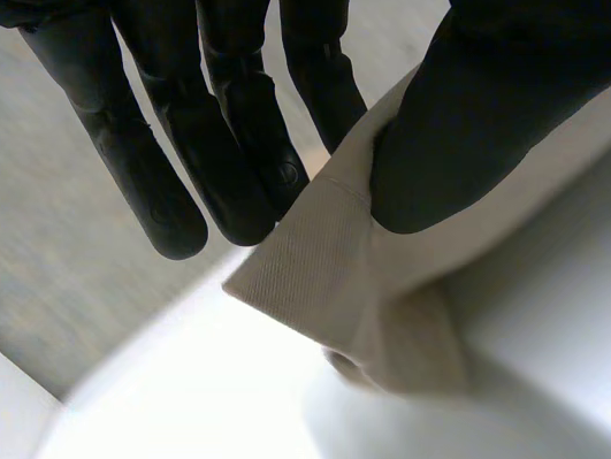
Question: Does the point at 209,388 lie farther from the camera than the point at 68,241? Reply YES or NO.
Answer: NO

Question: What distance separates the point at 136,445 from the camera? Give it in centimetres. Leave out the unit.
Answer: 37.2

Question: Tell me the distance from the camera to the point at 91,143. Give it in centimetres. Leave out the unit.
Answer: 64.3

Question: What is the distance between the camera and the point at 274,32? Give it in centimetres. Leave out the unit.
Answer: 68.1

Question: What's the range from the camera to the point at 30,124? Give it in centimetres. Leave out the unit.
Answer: 61.9

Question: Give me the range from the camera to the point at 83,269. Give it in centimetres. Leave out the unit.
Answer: 66.8

